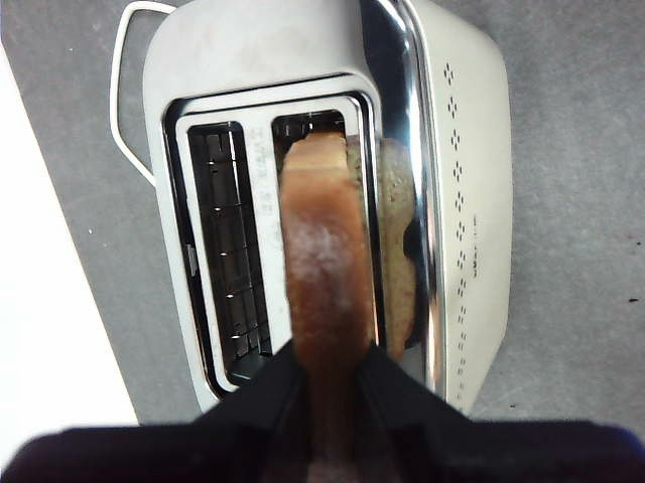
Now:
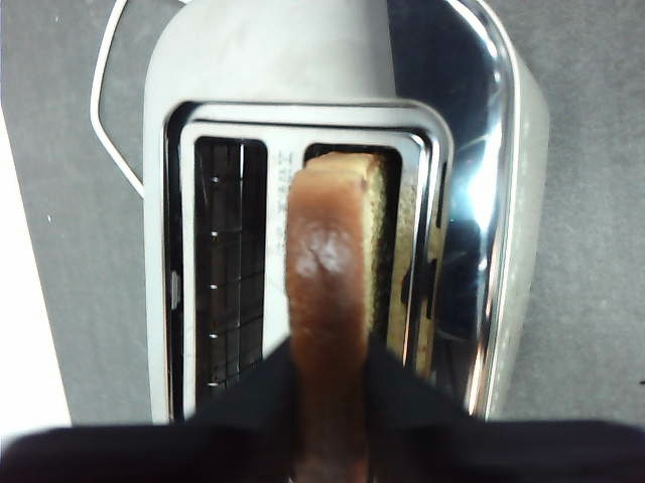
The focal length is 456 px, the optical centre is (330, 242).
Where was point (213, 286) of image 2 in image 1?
[223, 254]
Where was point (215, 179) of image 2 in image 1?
[211, 163]
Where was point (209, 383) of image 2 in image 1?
[233, 336]
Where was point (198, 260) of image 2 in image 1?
[206, 232]
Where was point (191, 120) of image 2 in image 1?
[182, 114]
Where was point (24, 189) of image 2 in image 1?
[65, 208]
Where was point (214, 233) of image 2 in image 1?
[217, 209]
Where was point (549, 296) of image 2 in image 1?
[535, 233]
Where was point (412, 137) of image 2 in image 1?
[350, 99]
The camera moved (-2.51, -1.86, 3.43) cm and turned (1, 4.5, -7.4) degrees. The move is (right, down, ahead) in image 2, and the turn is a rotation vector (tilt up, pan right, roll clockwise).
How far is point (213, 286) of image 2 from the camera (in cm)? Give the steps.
In image 1: (223, 254)
Lens distortion: small
With the camera's turn undone = (223, 254) rotated by (-1, -4.5, 7.4) degrees = (183, 246)
Parallax in y = 246 − 286 = -40 px
Pixels from centre = 246 − 242 = 4 px
Depth = (focal length × move down − pixels from centre × move ahead) / parallax = (456 × (-1.86) − 4 × 3.43) / (-40) = (-848.16 − 13.72) / (-40) = -861.88 / (-40) = 21.5 cm
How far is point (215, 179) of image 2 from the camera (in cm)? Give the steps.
In image 1: (211, 163)
Lens distortion: small
With the camera's turn undone = (211, 163) rotated by (-1, -4.5, 7.4) degrees = (183, 152)
Parallax in x = 183 − 215 = -32 px
Pixels from centre = 183 − 330 = -147 px
Depth = (focal length × move right − pixels from centre × move ahead) / parallax = (456 × (-2.51) − (-147) × 3.43) / (-32) = (-1144.56 − (-504.21)) / (-32) = -640.35 / (-32) = 20.0 cm
